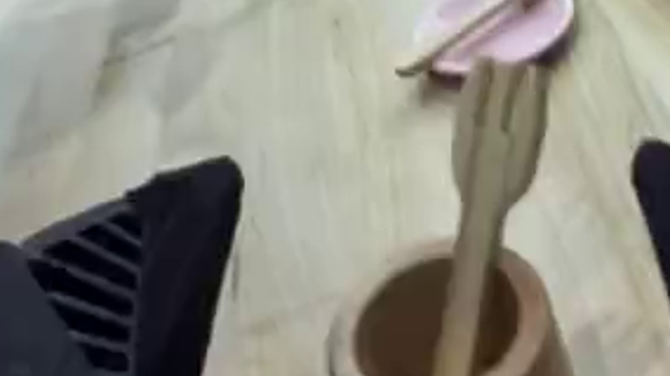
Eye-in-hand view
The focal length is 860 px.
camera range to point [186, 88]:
46.6 cm
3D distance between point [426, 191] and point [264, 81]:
13.7 cm
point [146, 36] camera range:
52.7 cm
